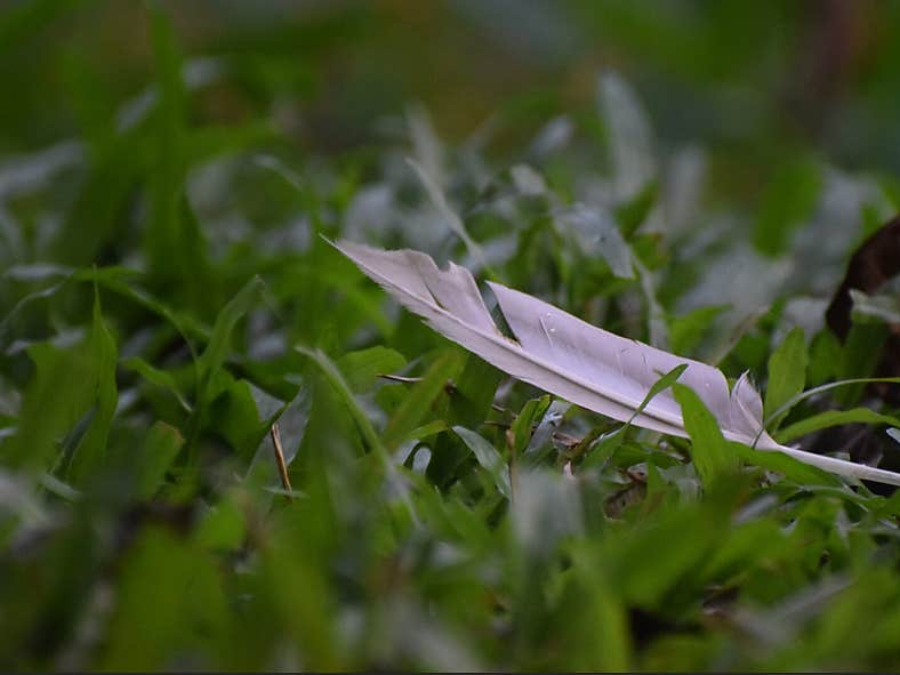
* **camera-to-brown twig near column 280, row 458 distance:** 16.3in
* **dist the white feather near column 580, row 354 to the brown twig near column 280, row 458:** 3.0in
